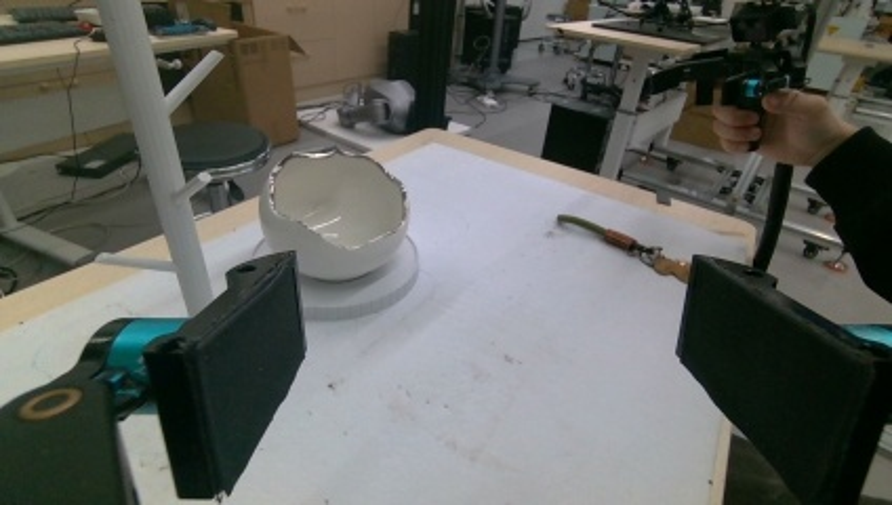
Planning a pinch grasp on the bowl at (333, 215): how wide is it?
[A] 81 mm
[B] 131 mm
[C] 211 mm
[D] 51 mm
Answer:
[B] 131 mm
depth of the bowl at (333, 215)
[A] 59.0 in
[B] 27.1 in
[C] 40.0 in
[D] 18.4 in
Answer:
[D] 18.4 in
